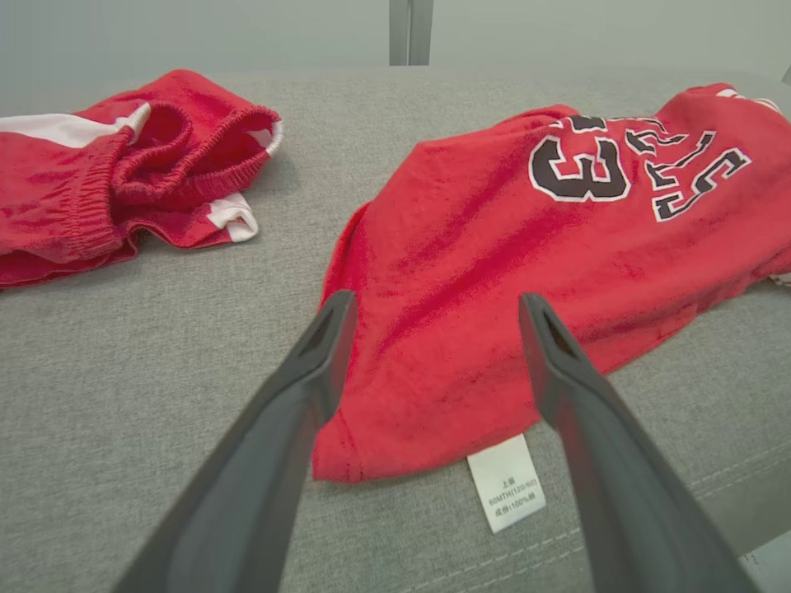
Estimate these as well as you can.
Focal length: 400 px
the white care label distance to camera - 17 cm
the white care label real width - 3 cm
